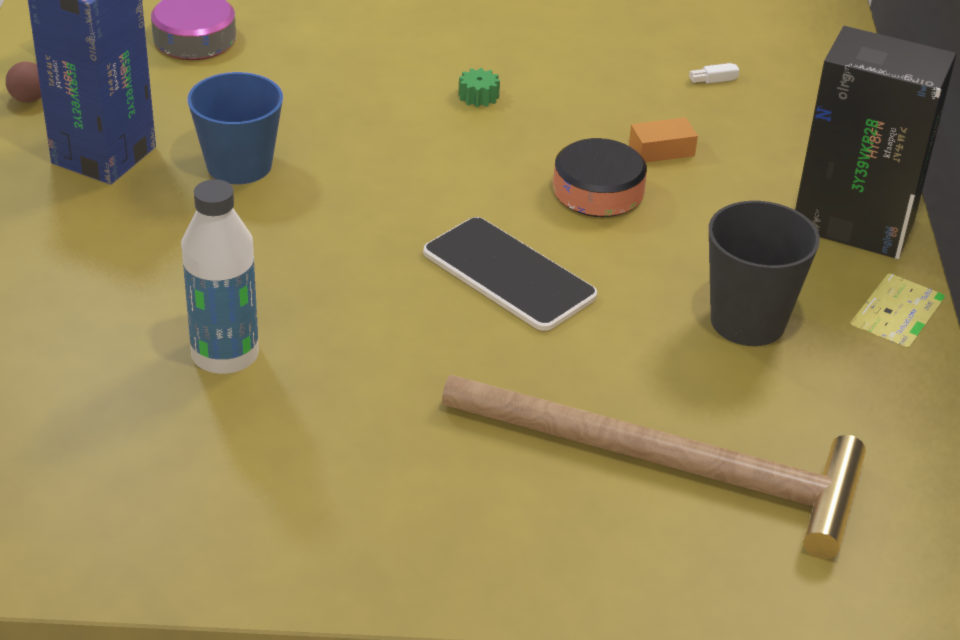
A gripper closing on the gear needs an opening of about 4 cm.
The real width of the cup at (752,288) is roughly 8 cm.
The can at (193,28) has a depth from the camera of 175 cm.
